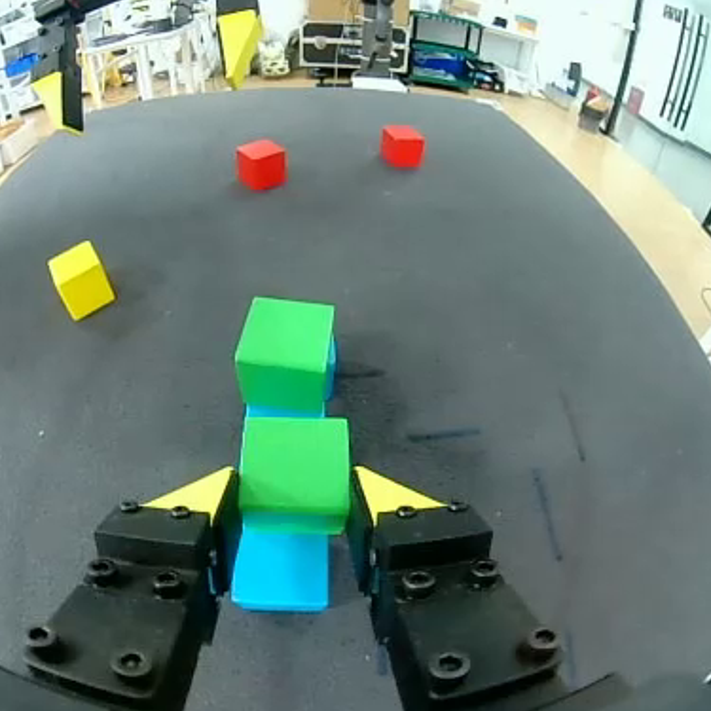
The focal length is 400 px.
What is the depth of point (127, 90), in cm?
300.6
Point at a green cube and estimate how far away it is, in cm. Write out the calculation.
Position in the image: (292, 455)
Edges: (239, 472), (349, 477)
Apparent span = sqrt((349 - 239)^2 + (477 - 472)^2) = 110 px
Real span ≈ 2.8 cm
Depth = focal length * real span / apparent span = 400 * 2.8 / 110 = 10.2 cm
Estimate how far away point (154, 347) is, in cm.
20.4
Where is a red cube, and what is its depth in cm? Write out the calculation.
Position in the image: (260, 160)
Edges: (237, 164), (285, 164)
Apparent span = 285 - 237 = 48 px
Real span ≈ 3.8 cm
Depth = focal length * real span / apparent span = 400 * 3.8 / 48 = 31.7 cm
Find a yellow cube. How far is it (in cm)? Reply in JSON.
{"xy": [78, 275], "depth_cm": 20.1}
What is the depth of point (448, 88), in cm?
327.1
